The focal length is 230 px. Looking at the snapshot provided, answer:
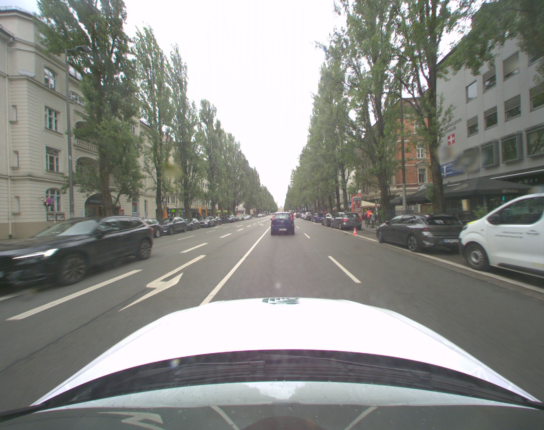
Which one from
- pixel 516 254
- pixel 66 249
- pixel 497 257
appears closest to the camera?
pixel 516 254

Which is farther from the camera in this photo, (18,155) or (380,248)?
(18,155)

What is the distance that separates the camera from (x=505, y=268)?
488cm

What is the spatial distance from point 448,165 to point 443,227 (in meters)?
20.0

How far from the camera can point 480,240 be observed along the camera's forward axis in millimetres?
5452

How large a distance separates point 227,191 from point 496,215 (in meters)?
66.4

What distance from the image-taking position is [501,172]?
1721 centimetres

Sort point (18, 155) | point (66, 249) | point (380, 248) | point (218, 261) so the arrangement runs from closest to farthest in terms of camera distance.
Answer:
point (66, 249)
point (218, 261)
point (380, 248)
point (18, 155)

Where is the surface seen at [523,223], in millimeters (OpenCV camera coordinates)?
(5090, 169, 4466)

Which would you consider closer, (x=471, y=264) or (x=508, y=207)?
(x=508, y=207)

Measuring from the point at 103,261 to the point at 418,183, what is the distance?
37.0 meters

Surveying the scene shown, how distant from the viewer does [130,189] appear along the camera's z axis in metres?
22.1

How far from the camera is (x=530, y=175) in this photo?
14.8m

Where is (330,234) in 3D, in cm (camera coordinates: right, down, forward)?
(413, 132, 1578)

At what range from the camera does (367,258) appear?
7.37 meters

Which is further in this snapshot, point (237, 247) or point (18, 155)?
point (18, 155)

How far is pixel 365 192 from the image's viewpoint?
149 ft

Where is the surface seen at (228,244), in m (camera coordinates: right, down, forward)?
(-2.20, 1.46, 11.57)

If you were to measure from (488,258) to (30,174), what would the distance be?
30942 mm

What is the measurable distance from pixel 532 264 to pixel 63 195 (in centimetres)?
3289

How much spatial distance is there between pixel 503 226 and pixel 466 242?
1169mm

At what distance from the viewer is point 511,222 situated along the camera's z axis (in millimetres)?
4703

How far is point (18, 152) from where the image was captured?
20.6m
